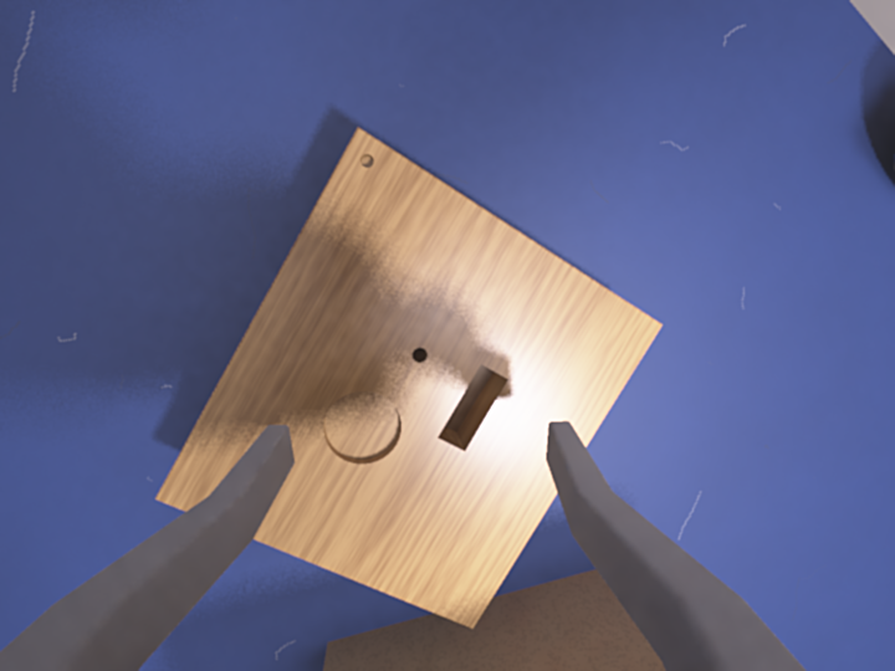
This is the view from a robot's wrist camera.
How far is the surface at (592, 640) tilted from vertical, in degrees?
0
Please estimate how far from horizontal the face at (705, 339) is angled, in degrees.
0
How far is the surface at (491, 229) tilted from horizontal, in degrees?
0
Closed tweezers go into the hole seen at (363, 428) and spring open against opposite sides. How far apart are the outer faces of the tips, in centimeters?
3
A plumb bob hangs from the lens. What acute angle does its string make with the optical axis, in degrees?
12
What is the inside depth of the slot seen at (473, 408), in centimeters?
2
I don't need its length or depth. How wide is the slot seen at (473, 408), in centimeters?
1
